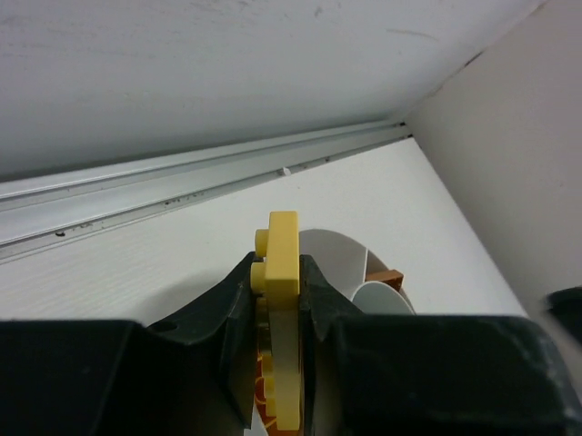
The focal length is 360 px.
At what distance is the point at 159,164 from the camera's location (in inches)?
12.14

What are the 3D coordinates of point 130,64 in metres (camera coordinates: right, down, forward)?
(-0.103, -0.101, 0.223)

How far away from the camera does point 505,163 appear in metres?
0.67

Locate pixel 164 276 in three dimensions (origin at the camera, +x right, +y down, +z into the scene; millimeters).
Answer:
(-90, 37, 245)

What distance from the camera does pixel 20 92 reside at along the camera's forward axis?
7.74 inches

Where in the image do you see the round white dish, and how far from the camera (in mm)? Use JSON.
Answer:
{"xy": [338, 263], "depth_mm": 248}

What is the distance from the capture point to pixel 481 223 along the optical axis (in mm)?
729

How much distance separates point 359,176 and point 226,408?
1.424 feet

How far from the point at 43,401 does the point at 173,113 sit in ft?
0.97

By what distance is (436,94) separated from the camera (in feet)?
2.33

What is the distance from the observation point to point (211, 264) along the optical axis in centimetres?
27.3

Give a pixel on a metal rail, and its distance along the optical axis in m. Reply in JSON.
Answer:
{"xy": [182, 186], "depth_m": 0.313}

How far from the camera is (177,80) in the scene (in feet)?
0.86

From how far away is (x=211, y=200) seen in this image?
0.30 metres

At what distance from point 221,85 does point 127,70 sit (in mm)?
89

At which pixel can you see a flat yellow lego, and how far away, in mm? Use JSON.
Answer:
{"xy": [284, 309], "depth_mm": 109}

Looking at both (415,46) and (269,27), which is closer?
(269,27)

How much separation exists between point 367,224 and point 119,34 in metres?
0.32

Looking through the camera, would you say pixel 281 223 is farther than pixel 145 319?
No

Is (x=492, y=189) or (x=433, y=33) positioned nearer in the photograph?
(x=433, y=33)
